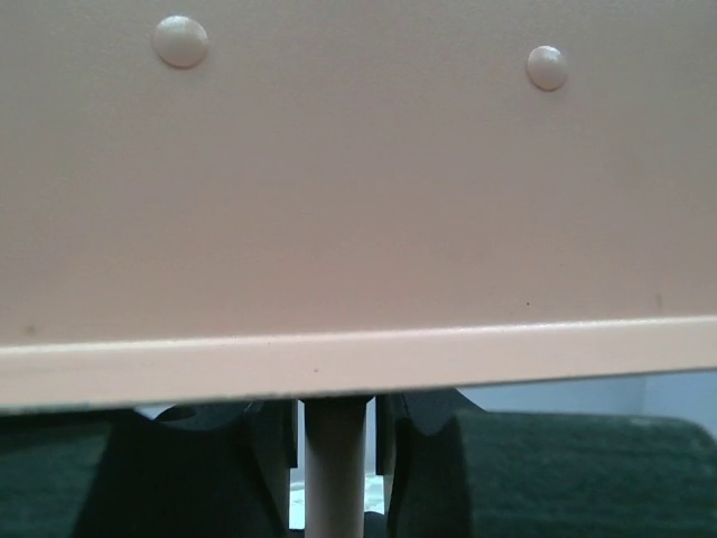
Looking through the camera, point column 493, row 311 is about 3 inches away.
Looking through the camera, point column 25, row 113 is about 3 inches away.
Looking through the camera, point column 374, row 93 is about 3 inches away.
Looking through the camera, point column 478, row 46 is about 3 inches away.
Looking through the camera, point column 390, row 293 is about 3 inches away.
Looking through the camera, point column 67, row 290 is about 3 inches away.
